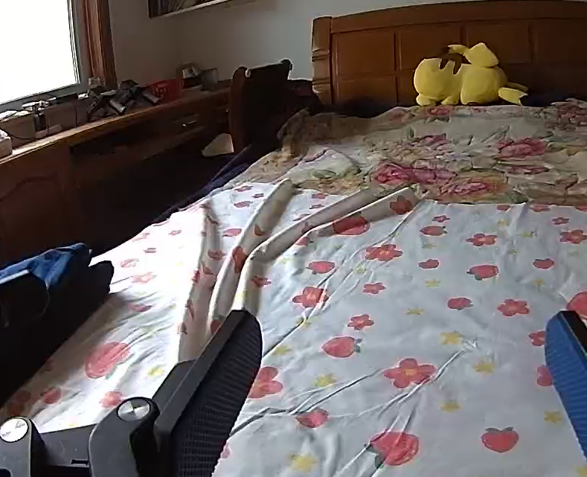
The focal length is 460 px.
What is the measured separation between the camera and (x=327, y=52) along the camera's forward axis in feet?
6.847

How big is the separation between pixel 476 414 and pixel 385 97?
6.220 ft

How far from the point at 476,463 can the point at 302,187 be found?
3.091 ft

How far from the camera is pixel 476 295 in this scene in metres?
0.604

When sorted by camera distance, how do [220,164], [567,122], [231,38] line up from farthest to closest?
[231,38], [220,164], [567,122]

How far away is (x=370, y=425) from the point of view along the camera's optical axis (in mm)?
401

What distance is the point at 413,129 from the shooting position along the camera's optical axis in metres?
1.633

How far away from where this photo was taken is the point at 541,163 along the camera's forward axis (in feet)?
3.583

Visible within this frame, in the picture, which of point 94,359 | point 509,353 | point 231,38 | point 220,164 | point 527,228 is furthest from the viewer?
point 231,38

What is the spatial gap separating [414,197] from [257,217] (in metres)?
0.350

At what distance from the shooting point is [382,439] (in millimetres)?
380

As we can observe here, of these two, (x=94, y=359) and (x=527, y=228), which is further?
(x=527, y=228)

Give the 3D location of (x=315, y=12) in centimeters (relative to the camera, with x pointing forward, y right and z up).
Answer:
(212.0, 6.6, 113.2)

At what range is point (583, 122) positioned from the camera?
1.392 m

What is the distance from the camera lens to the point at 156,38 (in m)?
2.247

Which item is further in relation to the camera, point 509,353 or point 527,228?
point 527,228

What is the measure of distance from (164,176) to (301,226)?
3.513ft

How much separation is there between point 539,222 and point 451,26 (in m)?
1.501

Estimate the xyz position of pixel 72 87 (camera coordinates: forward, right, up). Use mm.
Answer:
(1849, -1046, 643)

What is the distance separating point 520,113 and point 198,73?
66.01 inches

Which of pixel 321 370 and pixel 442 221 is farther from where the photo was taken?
pixel 442 221

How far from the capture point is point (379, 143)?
1557 millimetres

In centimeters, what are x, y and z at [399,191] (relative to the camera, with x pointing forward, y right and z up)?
(99.1, 23.2, 10.3)
